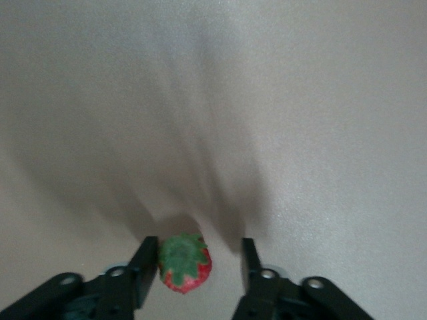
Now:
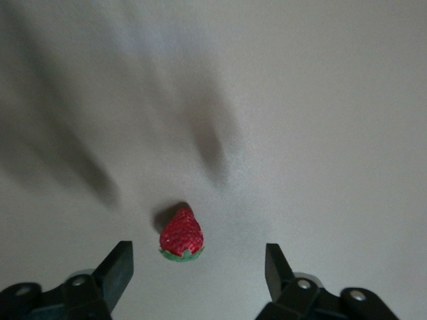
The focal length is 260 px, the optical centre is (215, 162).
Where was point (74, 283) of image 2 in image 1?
on the gripper
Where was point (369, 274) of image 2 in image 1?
out of view
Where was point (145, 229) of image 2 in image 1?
[401, 150]
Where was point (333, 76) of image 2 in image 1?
out of view
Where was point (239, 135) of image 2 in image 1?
out of view
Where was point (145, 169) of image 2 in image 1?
[418, 56]
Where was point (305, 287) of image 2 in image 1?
on the gripper
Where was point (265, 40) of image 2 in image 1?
out of view
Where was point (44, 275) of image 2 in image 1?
[268, 208]
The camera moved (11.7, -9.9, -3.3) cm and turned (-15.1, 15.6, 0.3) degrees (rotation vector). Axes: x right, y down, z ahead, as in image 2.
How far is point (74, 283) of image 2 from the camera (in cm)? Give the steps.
In image 1: it moves with the camera, so can't triangulate
Depth by eye: about 10.6 cm
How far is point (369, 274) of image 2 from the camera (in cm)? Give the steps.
In image 1: out of view, so can't triangulate
Depth by eye: about 28.6 cm
